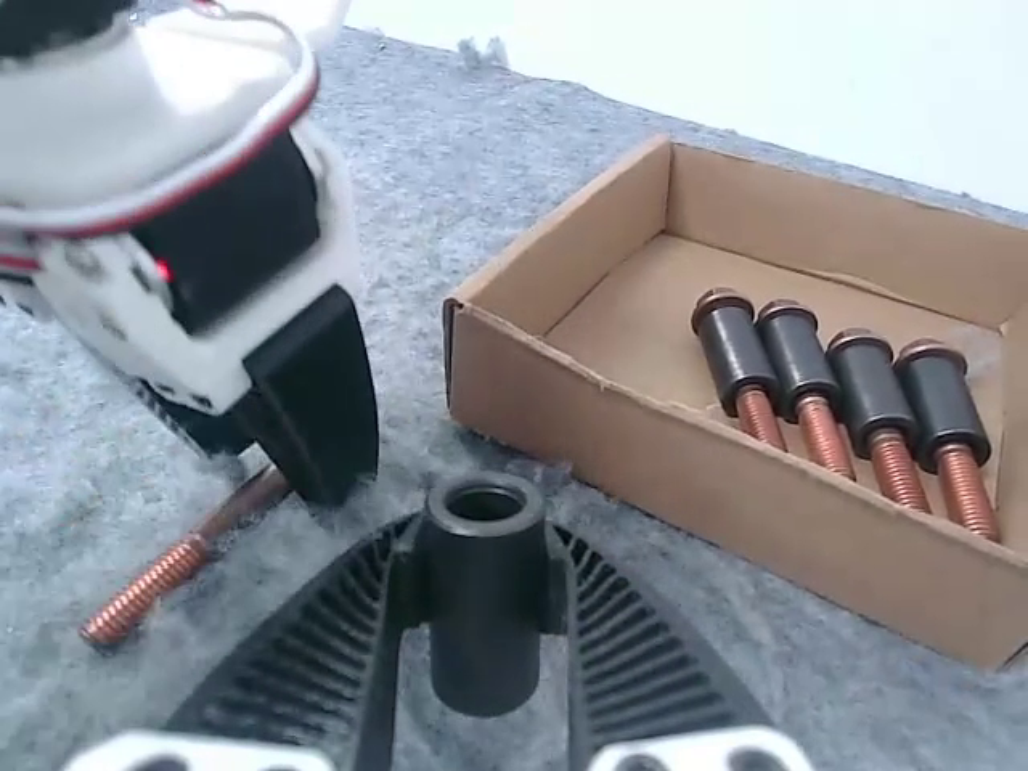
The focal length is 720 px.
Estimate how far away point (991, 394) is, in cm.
24.3
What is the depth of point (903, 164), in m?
0.390
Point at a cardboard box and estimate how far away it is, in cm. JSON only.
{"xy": [575, 365], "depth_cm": 17.7}
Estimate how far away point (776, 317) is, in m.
0.243
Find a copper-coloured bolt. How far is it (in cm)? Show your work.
Location: (744, 376)
Opposite edges: (714, 381), (768, 363)
Size in the image = √((768 - 714)² + (381 - 363)²) = 57 px
Physical size ≈ 1.7 cm
Depth = focal length · physical size / size in the image = 720 · 1.7 / 57 = 21.5 cm
